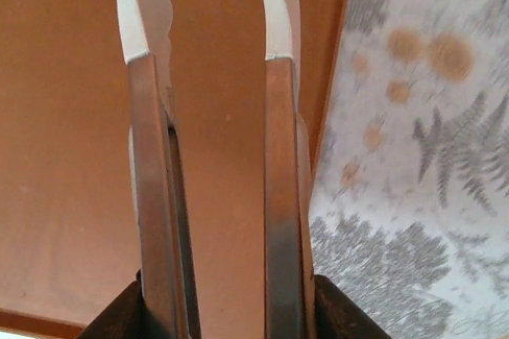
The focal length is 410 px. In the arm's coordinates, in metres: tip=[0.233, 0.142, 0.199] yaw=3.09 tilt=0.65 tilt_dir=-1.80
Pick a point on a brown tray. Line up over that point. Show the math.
Brown tray: pixel (21, 168)
Going straight down, the gripper lands at: (191, 254)
Gap right in the picture ≈ -0.112 m
Gap up in the picture ≈ 0.058 m
Picture right, in the arm's axes = (cos(yaw), sin(yaw)) = (cos(3.09), sin(3.09)) = (-0.999, 0.052)
Picture up, in the arm's axes = (-sin(yaw), cos(yaw)) = (-0.052, -0.999)
Move = gap right · picture right + gap up · picture up = -0.112 · (-0.999, 0.052) + 0.058 · (-0.052, -0.999) = (0.109, -0.064) m
Target = tip + move = (0.233, 0.142) + (0.109, -0.064) = (0.342, 0.078) m
Length of the move = √(0.109² + (-0.064)²) = 0.126 m
Lined up to begin with (within 0.02 m)? 0.126 ≥ 0.02, so no
